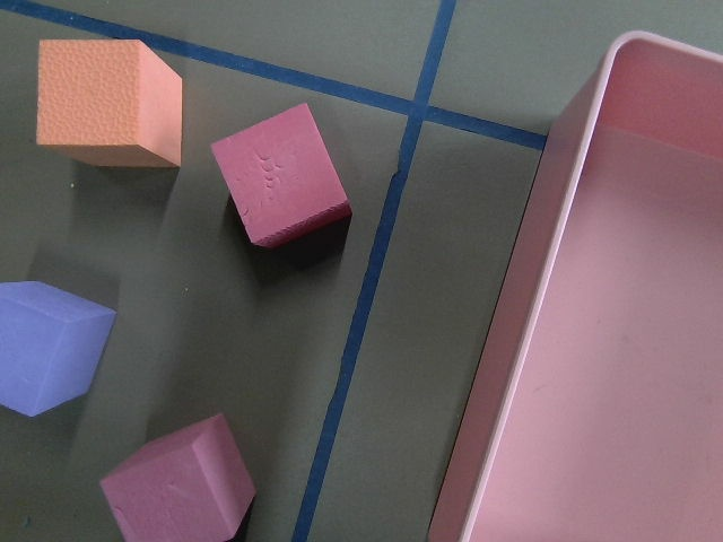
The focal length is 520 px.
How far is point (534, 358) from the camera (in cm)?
34.6
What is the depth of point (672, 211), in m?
0.343
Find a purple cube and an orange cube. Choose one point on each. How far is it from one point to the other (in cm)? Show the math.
Purple cube: pixel (53, 330), depth ≈ 29.8 cm
Orange cube: pixel (109, 96), depth ≈ 29.6 cm
Difference in the image plane ≈ 13.7 cm
Depth difference = 29.8 - 29.6 = 0.2 cm
Distance = √(difference in the image plane² + depth difference²) = √(13.7² + 0.2²) = 13.7 cm
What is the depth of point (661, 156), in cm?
34.2
